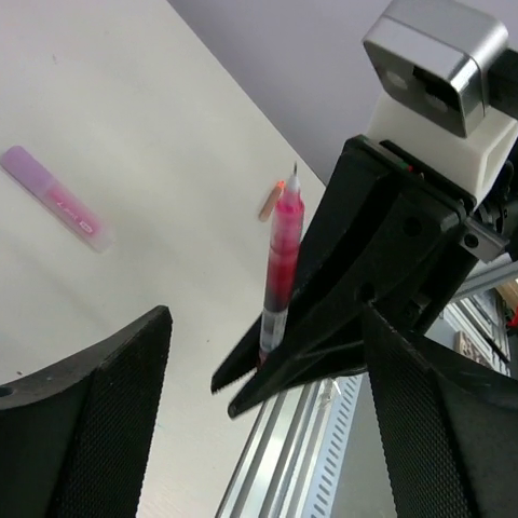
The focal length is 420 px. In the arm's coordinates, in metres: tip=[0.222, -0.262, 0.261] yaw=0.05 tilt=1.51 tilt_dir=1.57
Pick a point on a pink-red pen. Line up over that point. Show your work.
Pink-red pen: at (289, 209)
Where the gripper would land: (46, 437)
Error right in the picture ~ -0.019 m, after correcting for the viewing angle (in raw pixels, the point is right of the landing spot)
Error up in the picture ~ 0.013 m
Picture right, in the arm's axes = (cos(yaw), sin(yaw)) = (cos(0.05), sin(0.05)) = (0.999, 0.050)
Picture up, in the arm's axes = (-sin(yaw), cos(yaw)) = (-0.050, 0.999)
Move = error right * picture right + error up * picture up = -0.019 * (0.999, 0.050) + 0.013 * (-0.050, 0.999) = (-0.020, 0.012) m
New position = tip + move = (0.222, -0.262) + (-0.020, 0.012) = (0.202, -0.250) m
Length of the move = sqrt((-0.020)**2 + 0.012**2) = 0.023 m
Already lined up (within 0.02 m)? 0.023 >= 0.02, so no
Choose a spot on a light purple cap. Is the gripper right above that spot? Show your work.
Light purple cap: at (16, 161)
Where the gripper would land: (46, 437)
Error right in the picture ~ -0.092 m
Error up in the picture ~ 0.212 m
Picture right, in the arm's axes = (cos(yaw), sin(yaw)) = (cos(0.05), sin(0.05)) = (0.999, 0.050)
Picture up, in the arm's axes = (-sin(yaw), cos(yaw)) = (-0.050, 0.999)
Move = error right * picture right + error up * picture up = -0.092 * (0.999, 0.050) + 0.212 * (-0.050, 0.999) = (-0.103, 0.207) m
New position = tip + move = (0.222, -0.262) + (-0.103, 0.207) = (0.119, -0.055) m
Length of the move = sqrt((-0.103)**2 + 0.207**2) = 0.231 m
Lined up (within 0.02 m)? 0.231 >= 0.02, so no
